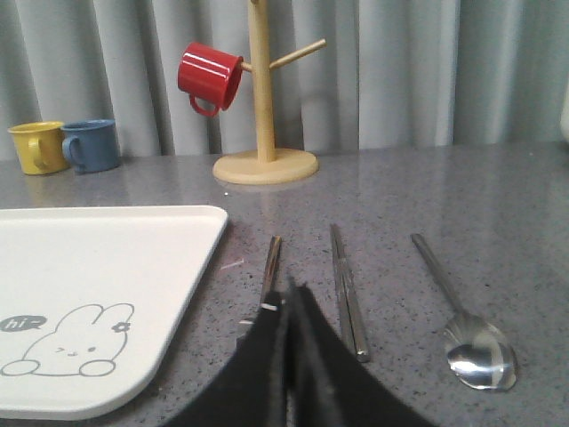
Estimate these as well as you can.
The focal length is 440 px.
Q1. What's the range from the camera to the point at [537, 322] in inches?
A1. 10.8 inches.

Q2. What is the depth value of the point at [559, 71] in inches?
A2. 25.1 inches.

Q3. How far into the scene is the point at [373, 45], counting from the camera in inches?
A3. 25.0 inches.

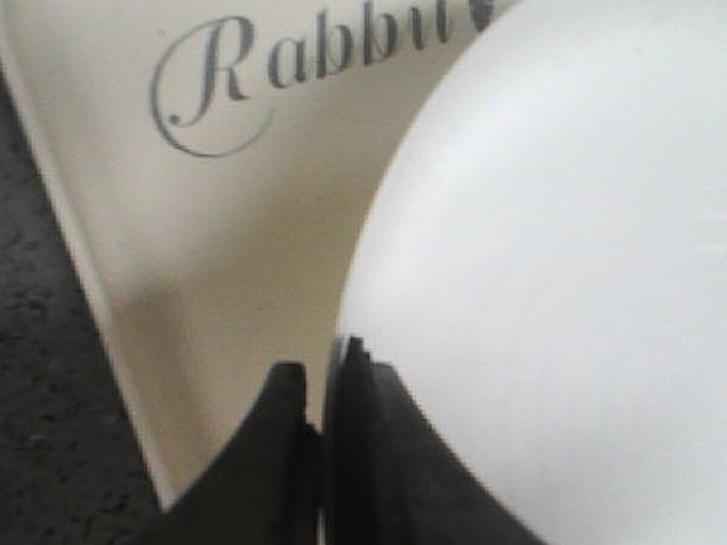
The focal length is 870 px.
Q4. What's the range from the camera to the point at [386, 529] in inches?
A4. 3.3 inches.

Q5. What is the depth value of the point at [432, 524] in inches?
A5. 3.1 inches.

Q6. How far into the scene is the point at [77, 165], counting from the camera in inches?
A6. 7.2 inches.

